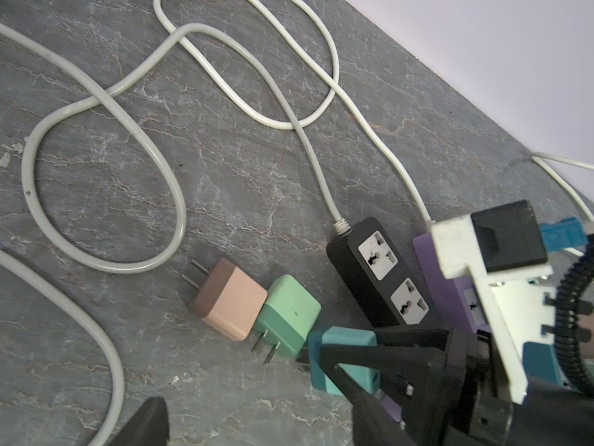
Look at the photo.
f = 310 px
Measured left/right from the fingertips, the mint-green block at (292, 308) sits 3.1 cm right.
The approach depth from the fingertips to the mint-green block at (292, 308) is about 12.6 cm.
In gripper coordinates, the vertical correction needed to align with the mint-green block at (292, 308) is 6.1 cm down.
